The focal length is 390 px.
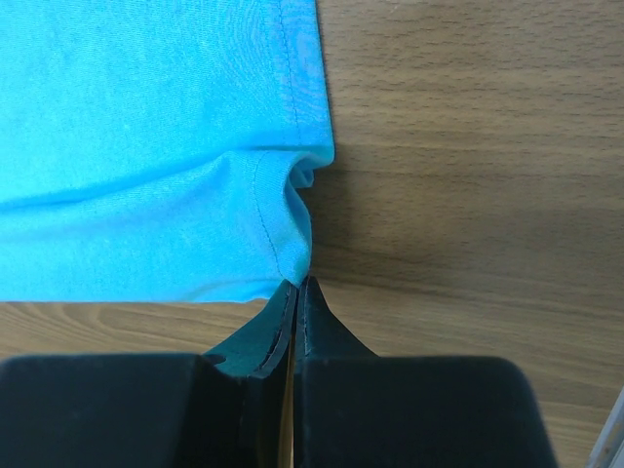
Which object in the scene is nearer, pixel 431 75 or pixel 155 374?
pixel 155 374

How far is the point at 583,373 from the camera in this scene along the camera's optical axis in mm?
154

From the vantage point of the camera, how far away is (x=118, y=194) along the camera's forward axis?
0.170m

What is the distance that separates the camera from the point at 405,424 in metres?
0.030

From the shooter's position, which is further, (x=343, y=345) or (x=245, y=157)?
(x=245, y=157)

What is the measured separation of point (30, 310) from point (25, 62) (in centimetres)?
14.1

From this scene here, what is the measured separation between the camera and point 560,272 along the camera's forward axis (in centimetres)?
13.9

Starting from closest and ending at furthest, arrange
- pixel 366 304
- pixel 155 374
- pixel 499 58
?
pixel 155 374, pixel 499 58, pixel 366 304

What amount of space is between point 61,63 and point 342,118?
0.376 feet

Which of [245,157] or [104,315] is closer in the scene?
[245,157]

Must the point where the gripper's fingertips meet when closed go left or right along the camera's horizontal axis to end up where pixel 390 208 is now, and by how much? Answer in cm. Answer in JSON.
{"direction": "right", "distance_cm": 3.4}

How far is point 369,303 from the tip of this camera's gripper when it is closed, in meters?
0.034

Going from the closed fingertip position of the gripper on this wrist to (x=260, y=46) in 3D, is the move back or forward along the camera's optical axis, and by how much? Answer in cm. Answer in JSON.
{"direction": "back", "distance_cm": 1.9}

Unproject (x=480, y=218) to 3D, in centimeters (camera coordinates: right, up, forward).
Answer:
(6.0, 0.6, 13.8)

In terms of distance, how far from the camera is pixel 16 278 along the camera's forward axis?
21.3cm

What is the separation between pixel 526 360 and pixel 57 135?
0.222m

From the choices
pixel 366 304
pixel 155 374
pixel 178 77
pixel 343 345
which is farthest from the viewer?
pixel 366 304

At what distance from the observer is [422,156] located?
5.25 inches

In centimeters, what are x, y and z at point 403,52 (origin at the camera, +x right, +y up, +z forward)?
(2.8, 5.9, 12.1)

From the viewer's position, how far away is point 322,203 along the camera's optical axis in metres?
0.150

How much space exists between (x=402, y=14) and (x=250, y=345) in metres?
0.106

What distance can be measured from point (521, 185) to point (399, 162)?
1.64 inches

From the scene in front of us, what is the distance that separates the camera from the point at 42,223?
0.188 metres

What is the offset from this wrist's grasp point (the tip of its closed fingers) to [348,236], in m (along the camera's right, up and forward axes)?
(0.019, 0.019, 0.004)

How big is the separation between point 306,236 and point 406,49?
0.238 feet

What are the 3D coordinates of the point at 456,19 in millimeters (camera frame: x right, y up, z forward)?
(43, 65, 115)

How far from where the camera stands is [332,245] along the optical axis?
156mm
